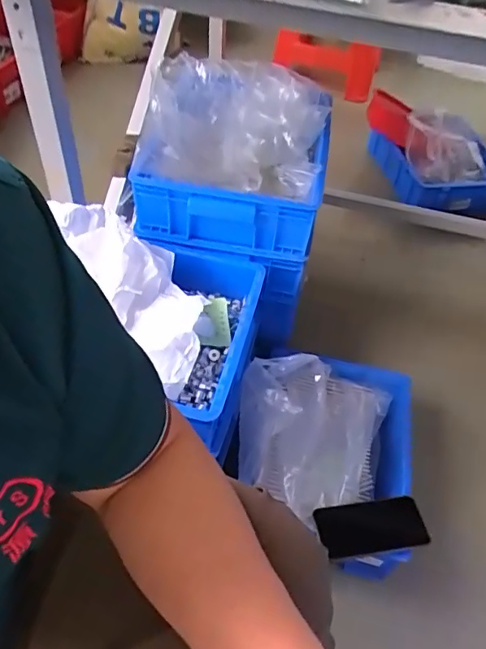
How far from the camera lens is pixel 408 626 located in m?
0.885

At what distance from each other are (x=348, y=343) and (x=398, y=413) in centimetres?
56.7

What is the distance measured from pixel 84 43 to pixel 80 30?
0.150ft

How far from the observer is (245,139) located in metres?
0.831

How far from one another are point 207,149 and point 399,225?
1.934 feet

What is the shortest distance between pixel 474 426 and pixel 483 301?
1.873 ft

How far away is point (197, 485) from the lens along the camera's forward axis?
37.5 cm

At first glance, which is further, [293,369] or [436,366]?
[436,366]

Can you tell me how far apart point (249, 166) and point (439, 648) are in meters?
0.867

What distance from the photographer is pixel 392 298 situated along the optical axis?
133.7 cm

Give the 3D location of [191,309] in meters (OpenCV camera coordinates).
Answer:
(-0.072, -0.021, 0.706)

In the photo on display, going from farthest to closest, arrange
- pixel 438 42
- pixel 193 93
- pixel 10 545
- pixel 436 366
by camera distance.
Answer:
pixel 436 366 → pixel 193 93 → pixel 438 42 → pixel 10 545

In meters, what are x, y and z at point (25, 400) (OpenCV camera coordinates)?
(-0.098, 0.034, 0.229)

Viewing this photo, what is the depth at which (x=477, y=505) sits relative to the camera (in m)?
0.862

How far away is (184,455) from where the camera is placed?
38.3cm

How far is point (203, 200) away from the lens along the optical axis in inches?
29.48

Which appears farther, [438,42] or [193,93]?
[193,93]

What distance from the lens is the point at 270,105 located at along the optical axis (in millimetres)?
859

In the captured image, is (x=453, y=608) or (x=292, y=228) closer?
(x=292, y=228)

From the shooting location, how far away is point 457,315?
134.5 centimetres

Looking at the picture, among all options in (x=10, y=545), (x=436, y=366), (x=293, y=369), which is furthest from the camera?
(x=436, y=366)

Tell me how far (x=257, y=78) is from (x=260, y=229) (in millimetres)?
315

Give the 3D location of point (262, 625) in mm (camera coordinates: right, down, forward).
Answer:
(12, 185, 311)
